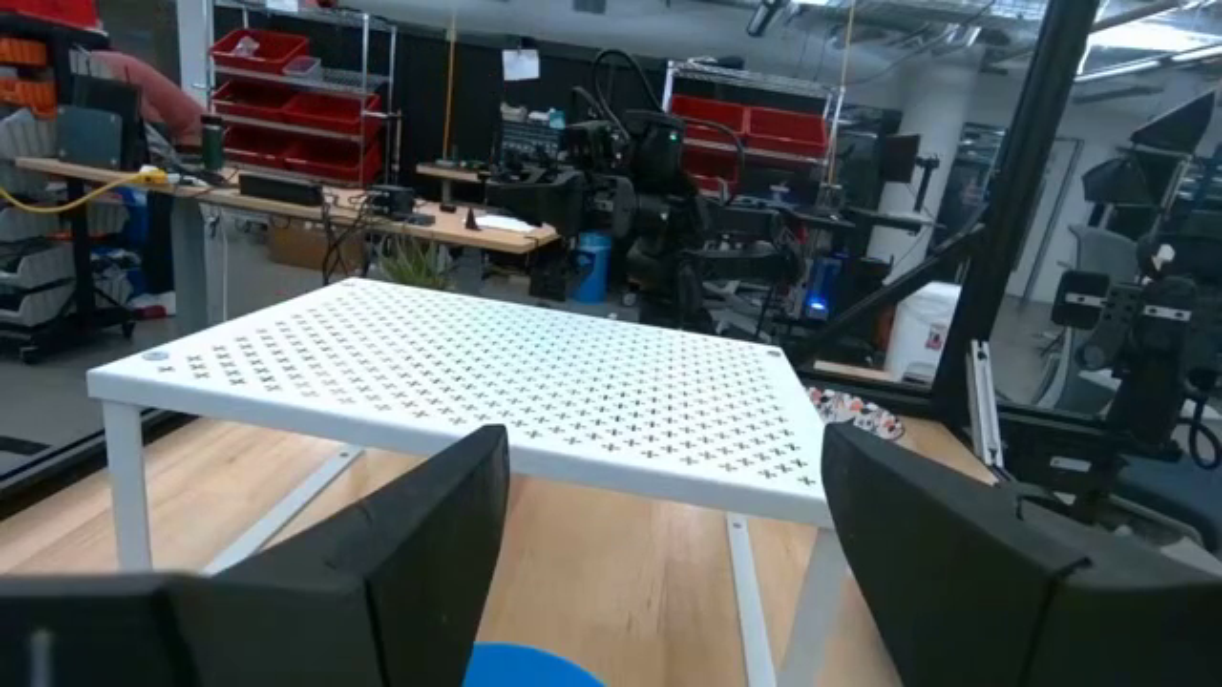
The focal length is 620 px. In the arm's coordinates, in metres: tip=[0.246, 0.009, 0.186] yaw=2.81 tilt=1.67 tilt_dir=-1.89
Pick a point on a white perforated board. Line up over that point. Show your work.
White perforated board: pixel (375, 359)
Going straight down, the gripper lands: below the image
Offset right in the image ≈ -0.121 m
Offset up in the image ≈ 0.189 m
Image right, in the arm's axes = (cos(yaw), sin(yaw)) = (cos(2.81), sin(2.81)) = (-0.946, 0.326)
Image up, in the arm's axes = (-sin(yaw), cos(yaw)) = (-0.326, -0.946)
Move = offset right · image right + offset up · image up = -0.121 · (-0.946, 0.326) + 0.189 · (-0.326, -0.946) = (0.053, -0.218) m
New position = tip + move = (0.246, 0.009) + (0.053, -0.218) = (0.299, -0.209) m
Distance to move = √(0.053² + (-0.218)²) = 0.224 m
Lined up already (within 0.02 m)? 0.224 ≥ 0.02, so no
